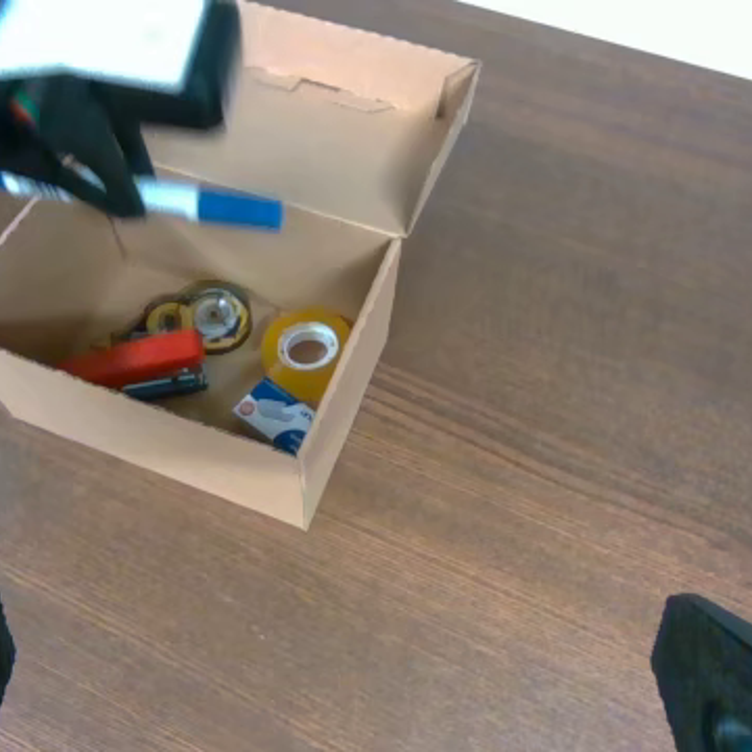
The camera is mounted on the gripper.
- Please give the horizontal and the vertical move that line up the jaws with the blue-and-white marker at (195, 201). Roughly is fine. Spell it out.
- left seven centimetres / up one centimetre
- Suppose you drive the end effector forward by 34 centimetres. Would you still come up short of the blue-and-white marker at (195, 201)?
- nope
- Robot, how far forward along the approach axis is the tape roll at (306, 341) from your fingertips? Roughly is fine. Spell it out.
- thirty-two centimetres
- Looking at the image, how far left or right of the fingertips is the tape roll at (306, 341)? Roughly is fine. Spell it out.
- left two centimetres
